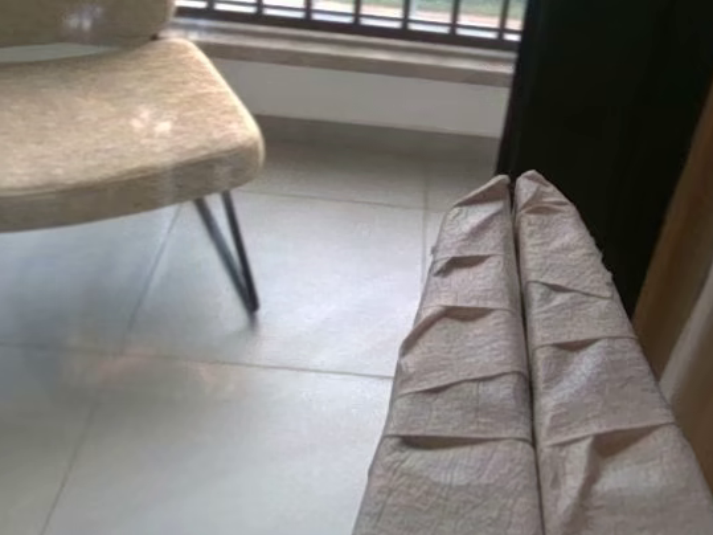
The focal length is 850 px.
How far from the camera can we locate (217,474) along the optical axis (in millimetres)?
1487

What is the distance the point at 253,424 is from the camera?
157.1 centimetres

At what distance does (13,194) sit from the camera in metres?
1.418

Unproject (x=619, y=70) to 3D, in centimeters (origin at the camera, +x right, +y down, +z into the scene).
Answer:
(17.2, -12.7, 54.2)

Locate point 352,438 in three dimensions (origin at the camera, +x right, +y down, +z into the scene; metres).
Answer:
(-0.003, 0.309, 1.548)

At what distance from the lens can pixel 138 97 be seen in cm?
167.1

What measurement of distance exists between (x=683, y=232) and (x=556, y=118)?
12.0 centimetres

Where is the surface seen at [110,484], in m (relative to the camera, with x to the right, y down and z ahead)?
(-0.401, 0.359, 1.470)

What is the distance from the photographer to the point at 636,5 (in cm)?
51.6

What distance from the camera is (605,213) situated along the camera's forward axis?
606 mm

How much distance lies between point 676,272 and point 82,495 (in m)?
1.151

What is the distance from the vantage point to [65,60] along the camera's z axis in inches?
70.49

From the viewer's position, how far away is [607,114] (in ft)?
1.843

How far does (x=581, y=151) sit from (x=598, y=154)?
0.039 feet

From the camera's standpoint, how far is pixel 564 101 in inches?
22.19
